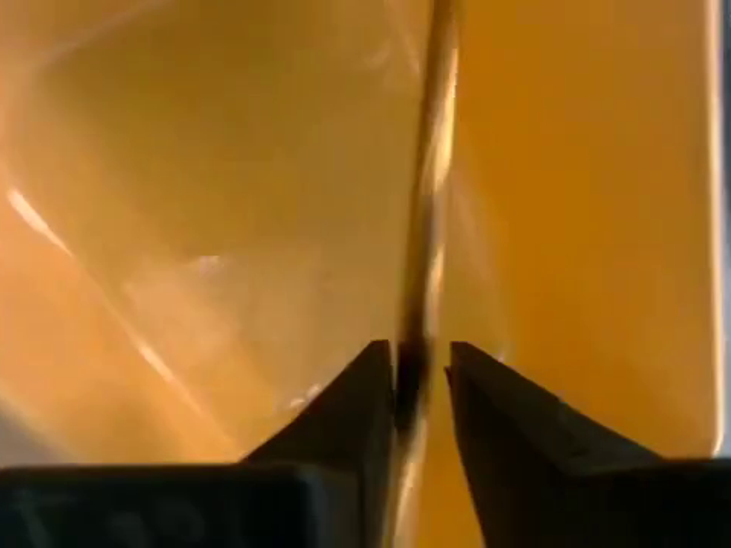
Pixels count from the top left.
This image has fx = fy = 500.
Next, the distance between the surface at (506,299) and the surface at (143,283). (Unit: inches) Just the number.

4.9

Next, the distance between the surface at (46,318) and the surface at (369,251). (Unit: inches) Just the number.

3.7

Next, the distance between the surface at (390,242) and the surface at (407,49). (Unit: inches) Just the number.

2.4

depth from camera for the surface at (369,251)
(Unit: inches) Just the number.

6.5

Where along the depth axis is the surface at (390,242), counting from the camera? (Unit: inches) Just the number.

6.5

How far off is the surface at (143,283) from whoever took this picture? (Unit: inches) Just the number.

5.5

